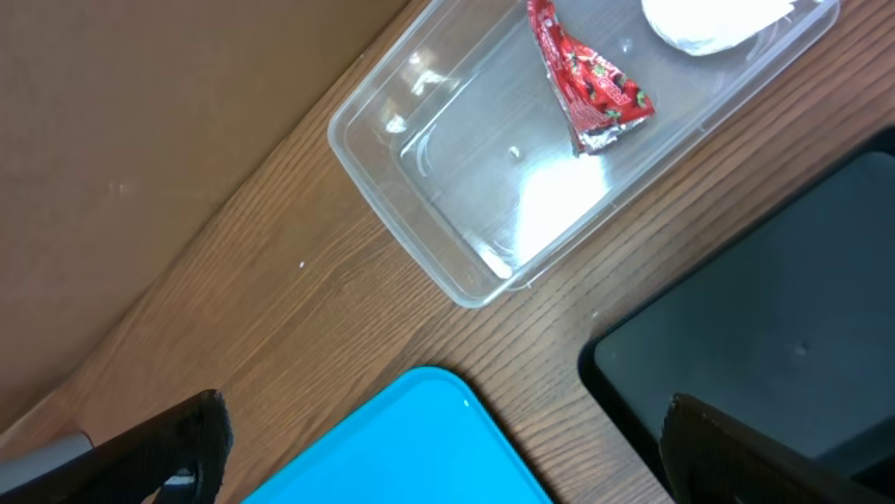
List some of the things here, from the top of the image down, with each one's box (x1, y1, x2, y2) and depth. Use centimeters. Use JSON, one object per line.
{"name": "clear plastic container", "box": [329, 0, 839, 308], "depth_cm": 41.7}
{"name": "red candy wrapper", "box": [527, 0, 654, 154], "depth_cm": 35.1}
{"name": "black tray", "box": [579, 127, 895, 487], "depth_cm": 31.1}
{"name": "blue tray", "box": [246, 367, 550, 504], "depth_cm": 42.6}

